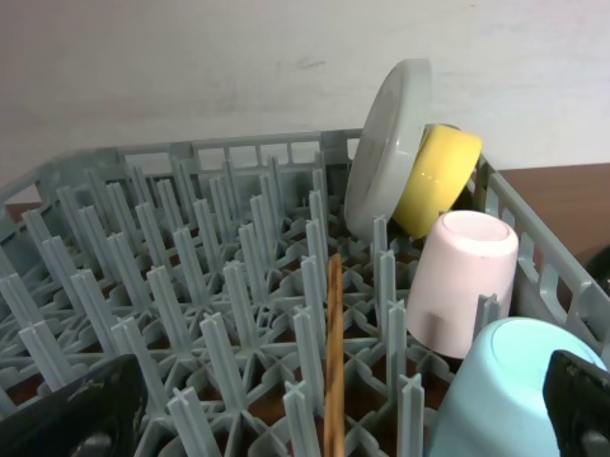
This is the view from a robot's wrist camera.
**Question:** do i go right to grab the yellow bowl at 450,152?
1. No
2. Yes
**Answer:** 2

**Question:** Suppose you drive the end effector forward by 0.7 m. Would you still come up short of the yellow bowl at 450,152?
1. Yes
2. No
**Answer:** 2

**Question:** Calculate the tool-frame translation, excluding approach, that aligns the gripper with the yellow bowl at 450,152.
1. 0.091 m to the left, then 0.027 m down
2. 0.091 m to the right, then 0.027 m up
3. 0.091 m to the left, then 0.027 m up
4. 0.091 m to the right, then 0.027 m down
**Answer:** 4

